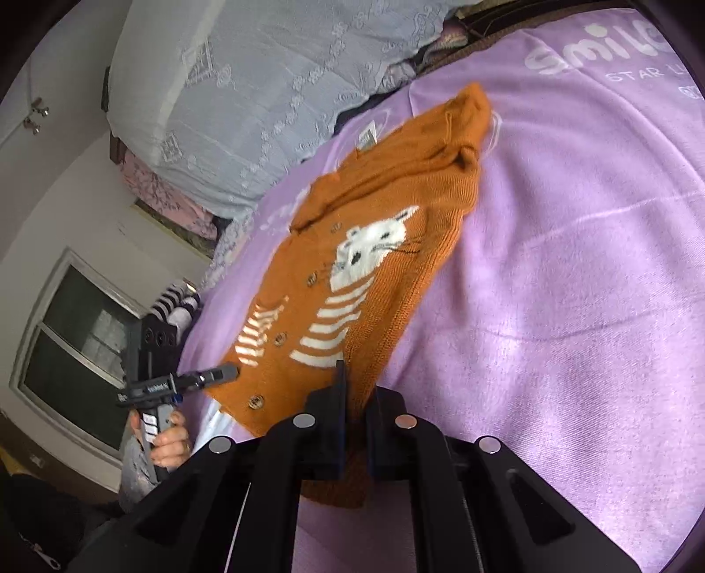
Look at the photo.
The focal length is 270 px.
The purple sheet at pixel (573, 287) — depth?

3.2 inches

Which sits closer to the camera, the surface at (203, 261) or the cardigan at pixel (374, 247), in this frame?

The cardigan at pixel (374, 247)

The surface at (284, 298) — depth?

10.5 inches

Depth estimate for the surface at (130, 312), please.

56.1 inches

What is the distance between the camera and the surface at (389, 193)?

9.2 inches

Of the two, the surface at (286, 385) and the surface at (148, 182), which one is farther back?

The surface at (148, 182)

